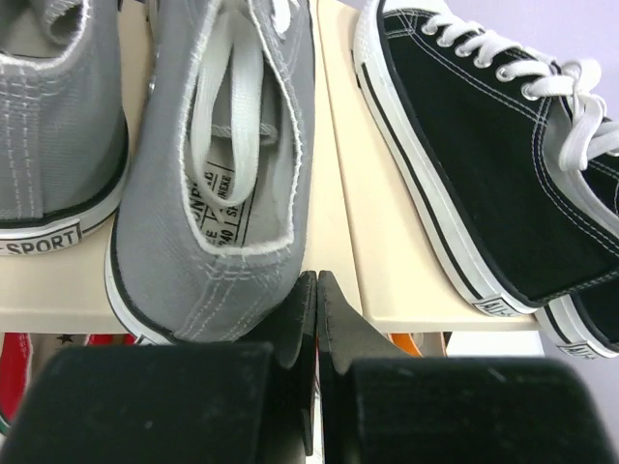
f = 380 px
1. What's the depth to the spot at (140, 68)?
7.0 inches.
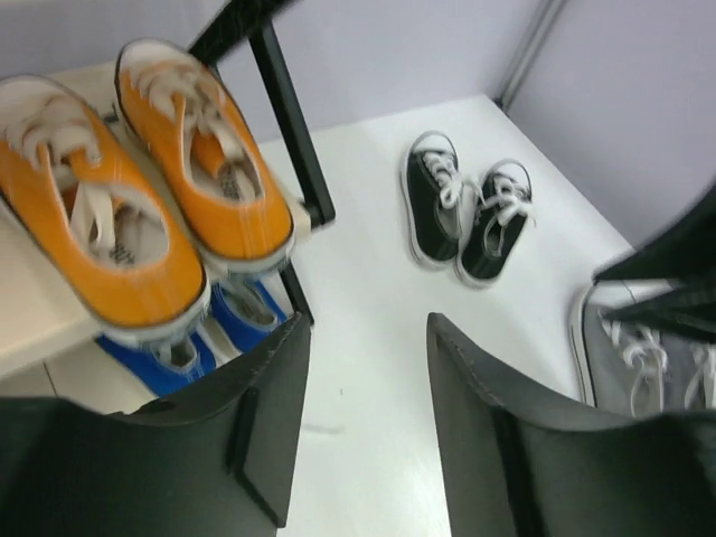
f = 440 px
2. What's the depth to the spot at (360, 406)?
19.6 inches.
